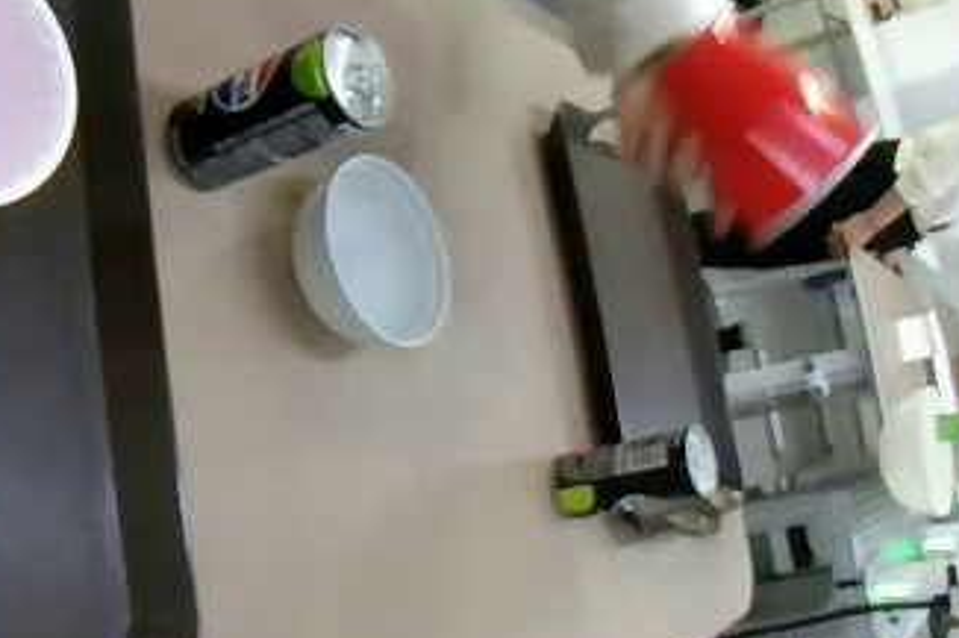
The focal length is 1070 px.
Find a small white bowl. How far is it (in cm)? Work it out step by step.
Pixel: (369, 242)
Endpoints: (331, 178), (414, 344)
Size in pixels = √((414 - 331)² + (344 - 178)²) = 186 px
True size ≈ 10.7 cm
Depth = focal length × true size / size in pixels = 1070 × 10.7 / 186 = 61.6 cm
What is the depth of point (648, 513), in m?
0.890
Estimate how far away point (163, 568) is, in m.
0.457
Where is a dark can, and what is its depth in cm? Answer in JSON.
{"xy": [316, 95], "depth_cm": 48.1}
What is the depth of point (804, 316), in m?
3.529
